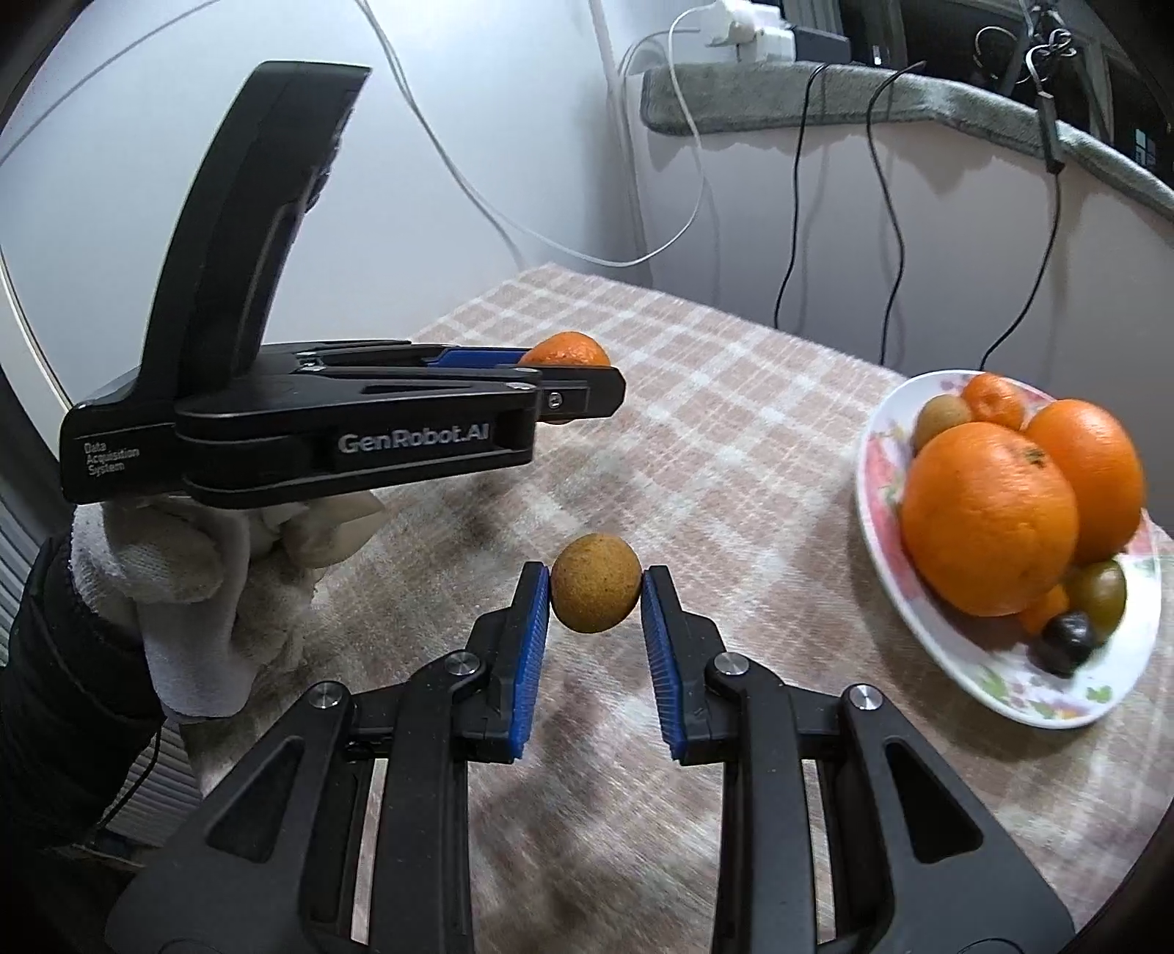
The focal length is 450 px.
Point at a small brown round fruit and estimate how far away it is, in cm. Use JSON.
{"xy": [596, 574], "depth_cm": 11.2}
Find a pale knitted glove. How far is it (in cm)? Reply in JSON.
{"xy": [213, 591], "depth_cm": 9.2}
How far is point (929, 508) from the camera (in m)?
0.112
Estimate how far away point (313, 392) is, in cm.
7.8
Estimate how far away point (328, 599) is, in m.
0.188
